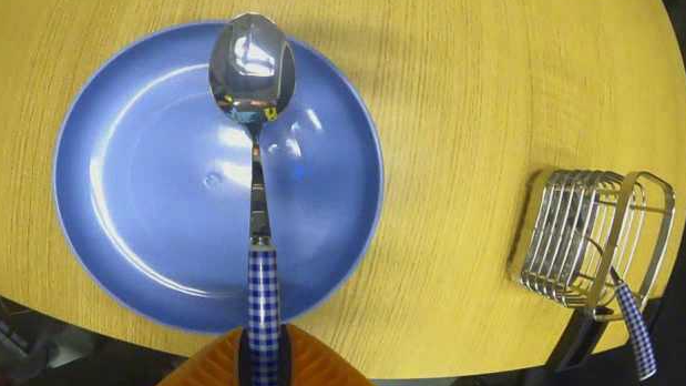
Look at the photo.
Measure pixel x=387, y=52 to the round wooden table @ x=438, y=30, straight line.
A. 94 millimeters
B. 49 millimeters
B
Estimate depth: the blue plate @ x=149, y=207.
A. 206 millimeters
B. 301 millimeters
A
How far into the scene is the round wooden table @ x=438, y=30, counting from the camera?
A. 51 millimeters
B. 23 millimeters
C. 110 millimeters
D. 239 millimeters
D
